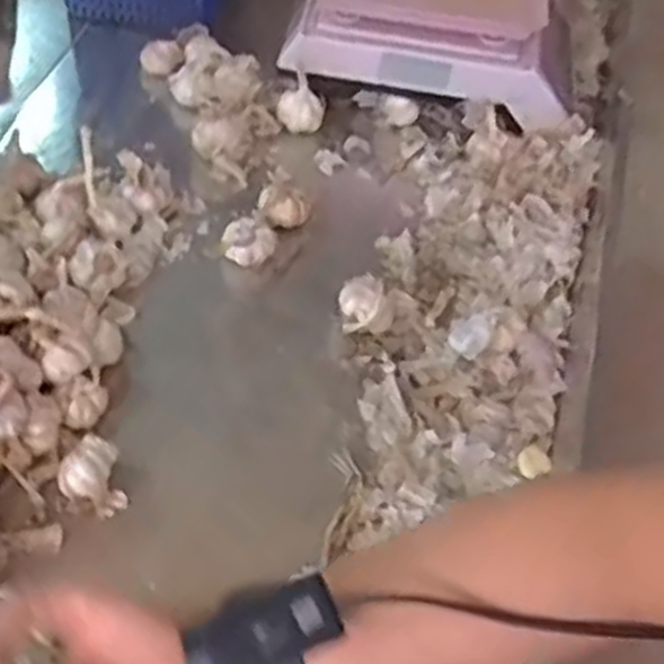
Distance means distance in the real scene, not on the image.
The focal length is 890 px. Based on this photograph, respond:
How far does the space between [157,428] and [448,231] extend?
297 mm

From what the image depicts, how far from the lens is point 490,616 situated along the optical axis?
39.1 centimetres

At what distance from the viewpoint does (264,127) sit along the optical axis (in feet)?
2.686

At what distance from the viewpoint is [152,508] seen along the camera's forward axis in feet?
2.014

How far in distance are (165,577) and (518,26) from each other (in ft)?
1.701

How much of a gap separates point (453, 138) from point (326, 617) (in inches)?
21.50

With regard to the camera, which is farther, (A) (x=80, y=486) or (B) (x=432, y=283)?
(B) (x=432, y=283)

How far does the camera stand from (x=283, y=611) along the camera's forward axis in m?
0.372

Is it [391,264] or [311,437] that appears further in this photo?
[391,264]

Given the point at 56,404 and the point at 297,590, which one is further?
the point at 56,404

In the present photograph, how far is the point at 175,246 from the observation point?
753mm

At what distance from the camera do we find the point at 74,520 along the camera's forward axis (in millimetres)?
594

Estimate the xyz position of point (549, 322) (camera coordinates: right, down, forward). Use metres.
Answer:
(0.171, -0.006, 0.729)

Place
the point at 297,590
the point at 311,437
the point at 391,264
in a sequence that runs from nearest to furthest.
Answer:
1. the point at 297,590
2. the point at 311,437
3. the point at 391,264

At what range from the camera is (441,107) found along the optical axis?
83.6 cm

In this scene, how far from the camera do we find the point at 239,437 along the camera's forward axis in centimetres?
65.9

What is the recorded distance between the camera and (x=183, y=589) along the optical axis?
584 mm

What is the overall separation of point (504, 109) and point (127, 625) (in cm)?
57.1

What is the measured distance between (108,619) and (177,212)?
0.440m

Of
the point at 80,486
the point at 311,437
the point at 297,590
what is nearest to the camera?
the point at 297,590

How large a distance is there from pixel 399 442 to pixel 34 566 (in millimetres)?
273

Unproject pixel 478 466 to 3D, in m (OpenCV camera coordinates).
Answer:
(0.105, 0.098, 0.655)

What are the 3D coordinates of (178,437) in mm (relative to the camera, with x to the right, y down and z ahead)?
(-114, 79, 649)
